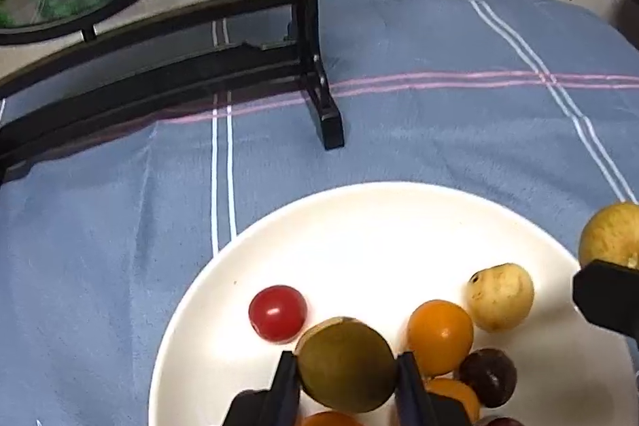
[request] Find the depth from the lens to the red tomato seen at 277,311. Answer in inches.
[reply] 8.3 inches
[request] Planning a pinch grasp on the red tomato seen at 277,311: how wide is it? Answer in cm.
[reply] 3.1 centimeters
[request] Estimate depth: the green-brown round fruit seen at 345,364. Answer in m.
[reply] 0.107 meters
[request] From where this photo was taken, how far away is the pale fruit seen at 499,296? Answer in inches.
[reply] 8.2 inches
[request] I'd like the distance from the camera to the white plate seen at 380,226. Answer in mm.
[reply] 250 millimeters
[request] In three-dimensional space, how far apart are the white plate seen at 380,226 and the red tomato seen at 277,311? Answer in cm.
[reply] 8.3 centimeters
